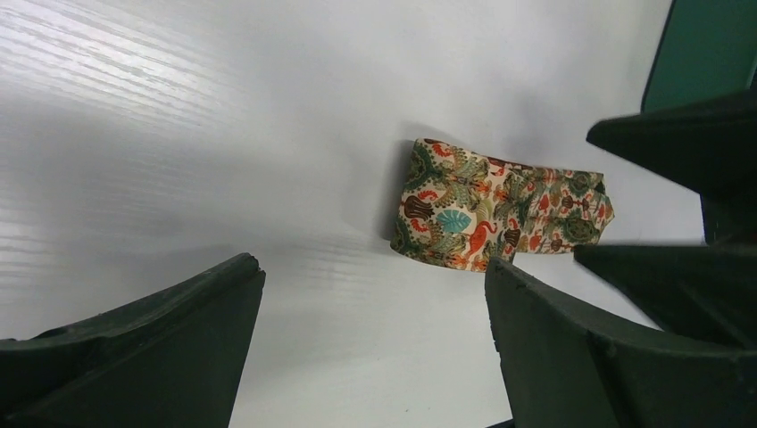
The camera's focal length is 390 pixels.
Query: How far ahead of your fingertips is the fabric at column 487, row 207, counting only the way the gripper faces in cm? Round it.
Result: 5
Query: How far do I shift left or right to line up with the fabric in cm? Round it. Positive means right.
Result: 6
